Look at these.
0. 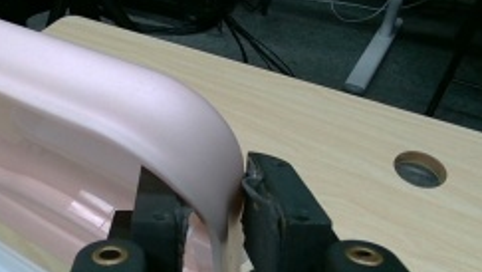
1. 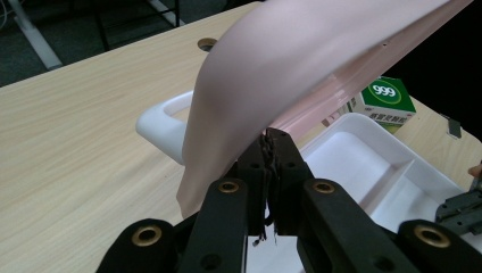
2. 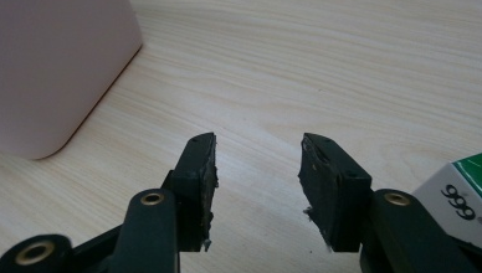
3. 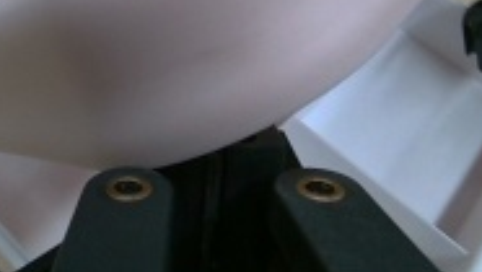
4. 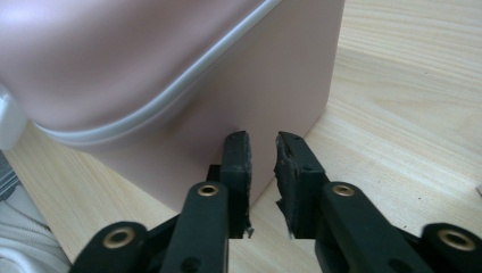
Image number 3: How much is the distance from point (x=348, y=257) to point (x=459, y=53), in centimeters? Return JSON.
{"estimate_cm": 24.7}
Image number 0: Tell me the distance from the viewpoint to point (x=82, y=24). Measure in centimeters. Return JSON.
{"estimate_cm": 64.3}
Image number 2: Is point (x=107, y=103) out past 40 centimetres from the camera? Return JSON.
{"estimate": false}
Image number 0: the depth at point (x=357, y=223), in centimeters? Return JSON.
{"estimate_cm": 41.3}
